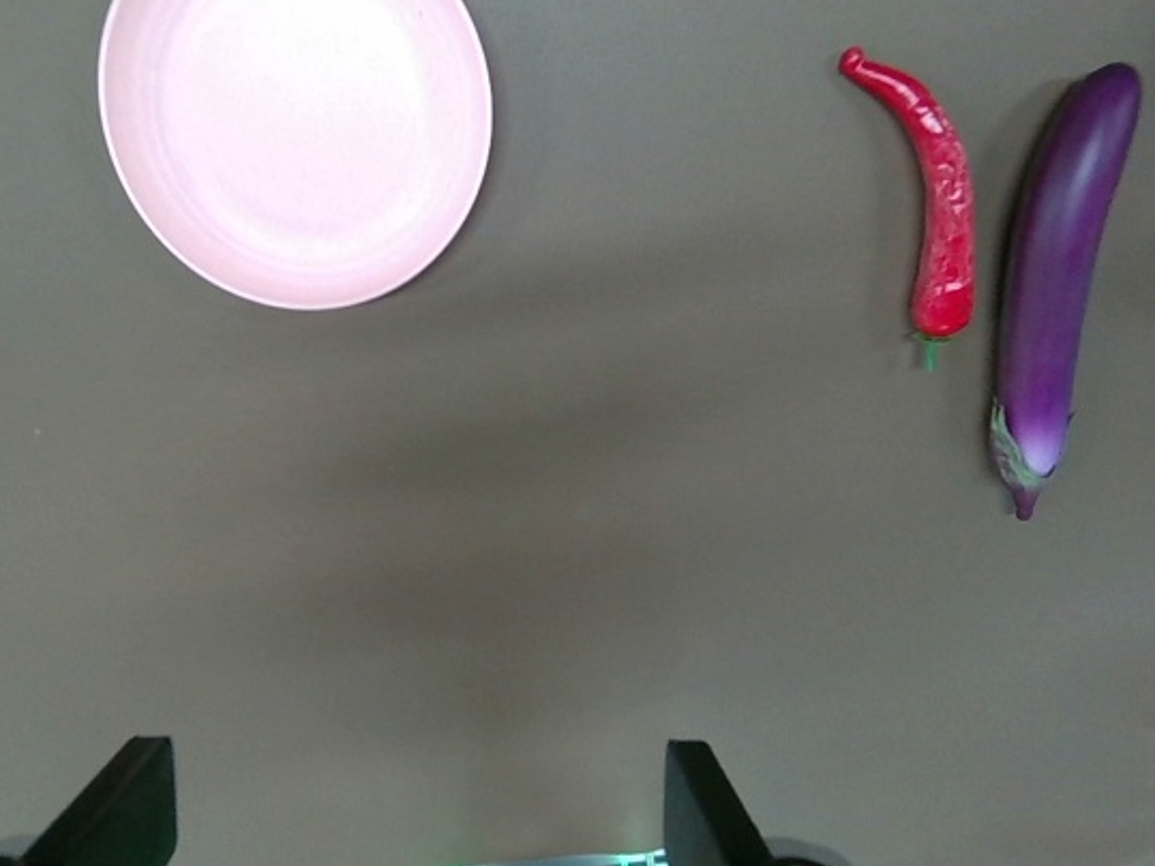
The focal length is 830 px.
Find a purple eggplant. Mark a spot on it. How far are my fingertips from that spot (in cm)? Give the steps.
Where the fingertips would meet: at (423, 758), depth ~ 16.4 cm
Purple eggplant: at (1085, 140), depth ~ 40.5 cm
Ahead = object depth - fingertip depth = 40.5 - 16.4 = 24.1 cm
Right of the fingertips ~ 31.0 cm
Down from the fingertips ~ -21.2 cm
Distance = sqrt(ahead**2 + right**2 + down**2) = sqrt(24.1**2 + 31.0**2 + (-21.2)**2) = 44.6 cm
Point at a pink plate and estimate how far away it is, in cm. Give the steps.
Position in the image: (294, 97)
Edge pixels: (101, 114), (489, 114)
Apparent size = 489 - 101 = 388 px
Real size ~ 19.4 cm
Distance from the camera = focal length * real size / apparent size = 830 * 19.4 / 388 = 41.5 cm
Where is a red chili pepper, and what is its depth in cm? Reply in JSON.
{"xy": [943, 296], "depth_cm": 44.4}
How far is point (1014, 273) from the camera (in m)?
0.443
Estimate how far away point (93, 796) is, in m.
0.126
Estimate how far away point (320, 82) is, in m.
0.427
